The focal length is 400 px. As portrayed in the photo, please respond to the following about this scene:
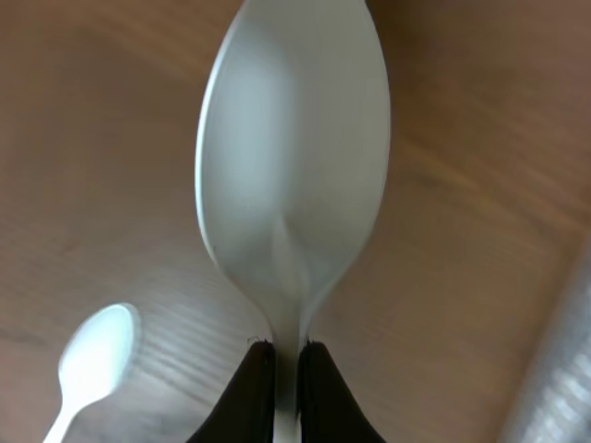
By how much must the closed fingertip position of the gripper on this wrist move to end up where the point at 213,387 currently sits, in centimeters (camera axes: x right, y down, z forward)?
(-4.7, 7.0, 15.2)

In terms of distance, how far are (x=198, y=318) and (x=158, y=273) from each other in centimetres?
3.7

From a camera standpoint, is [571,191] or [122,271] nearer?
[122,271]

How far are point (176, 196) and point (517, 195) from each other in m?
0.22

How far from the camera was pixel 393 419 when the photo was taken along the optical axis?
260 mm

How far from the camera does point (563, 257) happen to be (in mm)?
271

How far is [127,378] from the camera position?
24.2 cm

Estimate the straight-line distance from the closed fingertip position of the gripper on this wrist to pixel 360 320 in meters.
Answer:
0.17

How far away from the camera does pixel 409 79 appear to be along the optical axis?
0.847 ft

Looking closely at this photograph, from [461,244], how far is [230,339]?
0.524 ft

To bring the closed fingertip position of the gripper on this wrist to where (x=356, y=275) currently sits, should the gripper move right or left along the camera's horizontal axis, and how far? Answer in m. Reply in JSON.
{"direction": "right", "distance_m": 0.042}

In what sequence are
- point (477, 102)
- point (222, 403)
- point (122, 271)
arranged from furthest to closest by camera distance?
point (477, 102)
point (122, 271)
point (222, 403)

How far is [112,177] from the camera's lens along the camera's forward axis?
0.785 feet

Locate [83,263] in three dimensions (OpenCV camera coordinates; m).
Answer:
(-0.129, 0.026, 0.238)

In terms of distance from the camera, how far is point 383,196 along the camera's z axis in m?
0.26

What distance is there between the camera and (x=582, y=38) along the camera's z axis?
27.0cm

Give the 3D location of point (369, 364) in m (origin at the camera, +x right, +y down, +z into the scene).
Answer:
(0.048, 0.092, 0.258)

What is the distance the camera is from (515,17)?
26.5 cm

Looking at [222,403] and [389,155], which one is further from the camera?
[389,155]

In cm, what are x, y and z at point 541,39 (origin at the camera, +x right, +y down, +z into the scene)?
(16.2, -12.0, 26.7)

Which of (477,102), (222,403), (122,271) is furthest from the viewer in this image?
(477,102)

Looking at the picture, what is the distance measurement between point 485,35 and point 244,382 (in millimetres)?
278

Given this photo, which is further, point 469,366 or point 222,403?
point 469,366

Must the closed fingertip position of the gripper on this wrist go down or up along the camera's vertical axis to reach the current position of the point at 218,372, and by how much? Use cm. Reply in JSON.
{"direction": "down", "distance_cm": 6.0}

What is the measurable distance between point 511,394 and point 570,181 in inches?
5.80

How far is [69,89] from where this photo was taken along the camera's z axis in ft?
0.77

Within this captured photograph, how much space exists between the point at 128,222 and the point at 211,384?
113mm
